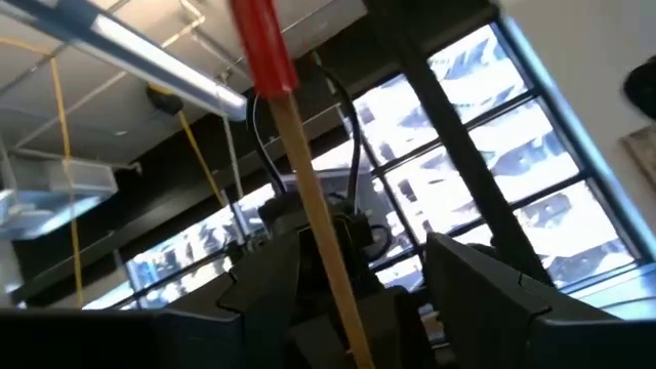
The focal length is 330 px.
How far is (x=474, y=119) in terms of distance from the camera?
10.370ft

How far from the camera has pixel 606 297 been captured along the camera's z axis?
8.199 ft

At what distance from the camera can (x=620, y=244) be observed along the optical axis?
9.164ft

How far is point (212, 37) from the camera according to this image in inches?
105.98

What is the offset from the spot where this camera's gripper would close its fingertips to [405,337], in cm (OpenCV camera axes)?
(2.4, 4.9, 4.1)

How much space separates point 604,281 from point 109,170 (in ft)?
15.900

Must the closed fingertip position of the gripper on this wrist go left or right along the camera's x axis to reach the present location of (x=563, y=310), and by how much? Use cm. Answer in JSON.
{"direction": "right", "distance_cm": 3.2}

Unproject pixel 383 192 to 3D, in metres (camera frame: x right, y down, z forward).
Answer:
(0.519, 0.042, 3.270)

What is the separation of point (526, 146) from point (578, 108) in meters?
0.511

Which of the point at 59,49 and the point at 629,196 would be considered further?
the point at 629,196

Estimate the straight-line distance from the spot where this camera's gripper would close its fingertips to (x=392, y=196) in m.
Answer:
3.220

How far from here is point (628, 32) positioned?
2.533 meters

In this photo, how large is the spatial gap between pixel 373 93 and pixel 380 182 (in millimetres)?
898

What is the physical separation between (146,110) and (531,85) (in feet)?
11.748

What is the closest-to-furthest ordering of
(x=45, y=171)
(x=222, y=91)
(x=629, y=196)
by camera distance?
(x=222, y=91)
(x=629, y=196)
(x=45, y=171)

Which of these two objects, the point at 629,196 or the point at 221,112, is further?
the point at 629,196

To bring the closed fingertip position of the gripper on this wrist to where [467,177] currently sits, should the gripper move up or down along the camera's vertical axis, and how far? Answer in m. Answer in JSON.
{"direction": "up", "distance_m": 0.033}

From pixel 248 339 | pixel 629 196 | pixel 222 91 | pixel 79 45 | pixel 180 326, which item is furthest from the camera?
pixel 629 196

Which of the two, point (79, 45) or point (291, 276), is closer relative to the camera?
point (291, 276)

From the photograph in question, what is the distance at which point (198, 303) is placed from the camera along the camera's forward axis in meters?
0.061

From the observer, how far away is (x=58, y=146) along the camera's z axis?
9.656 ft

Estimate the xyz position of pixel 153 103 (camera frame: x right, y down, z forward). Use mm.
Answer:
(-1595, -761, 2956)

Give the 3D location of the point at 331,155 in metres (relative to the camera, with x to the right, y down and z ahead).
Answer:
(0.005, -0.330, 3.366)

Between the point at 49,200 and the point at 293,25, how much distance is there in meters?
2.772

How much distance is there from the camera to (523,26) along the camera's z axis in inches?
109.65

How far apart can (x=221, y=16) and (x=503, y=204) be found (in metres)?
2.725

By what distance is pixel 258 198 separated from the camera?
3.491m
